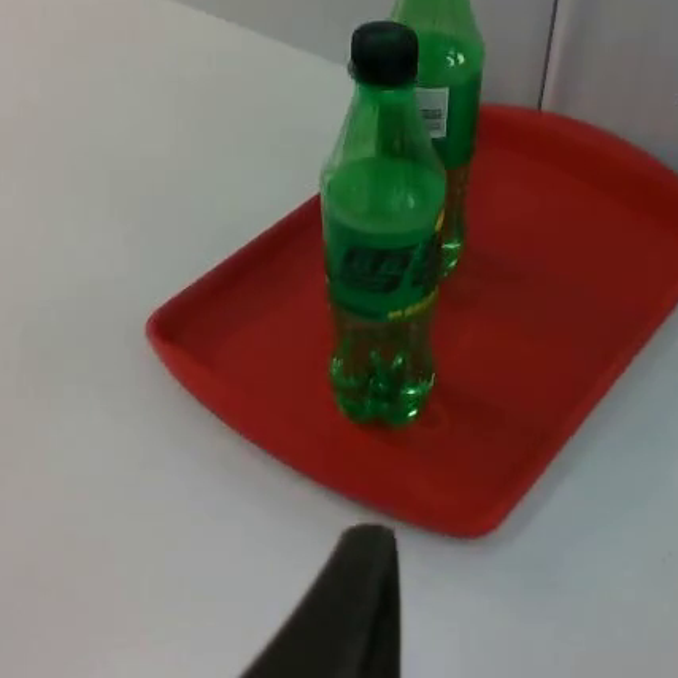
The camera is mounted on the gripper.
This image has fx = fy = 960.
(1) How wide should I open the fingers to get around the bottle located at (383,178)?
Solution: around 5.7 centimeters
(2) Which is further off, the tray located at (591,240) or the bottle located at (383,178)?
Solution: the tray
